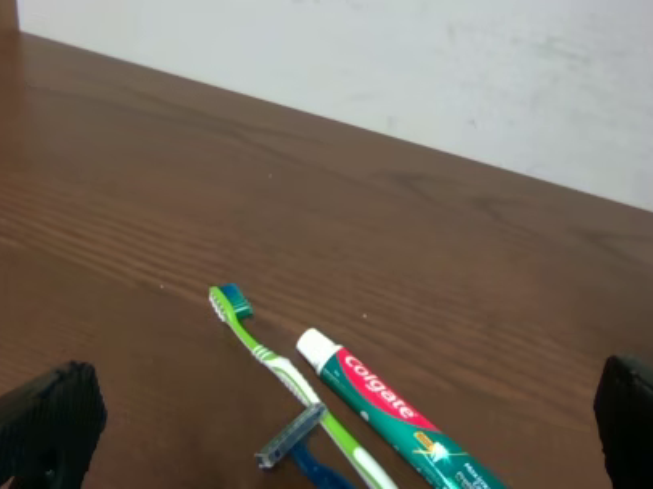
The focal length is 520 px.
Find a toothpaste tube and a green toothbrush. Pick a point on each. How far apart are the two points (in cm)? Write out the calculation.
Toothpaste tube: at (438, 451), depth ≈ 26.1 cm
Green toothbrush: at (227, 298), depth ≈ 33.1 cm
Gap in the image plane ≈ 13.6 cm
Depth gap = 33.1 - 26.1 = 7.0 cm
Straight-line distance = sqrt(gap in the image plane^2 + depth gap^2) = sqrt(13.6^2 + 7.0^2) = 15.3 cm
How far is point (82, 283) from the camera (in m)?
0.332
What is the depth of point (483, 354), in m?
0.350
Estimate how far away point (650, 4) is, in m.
0.501
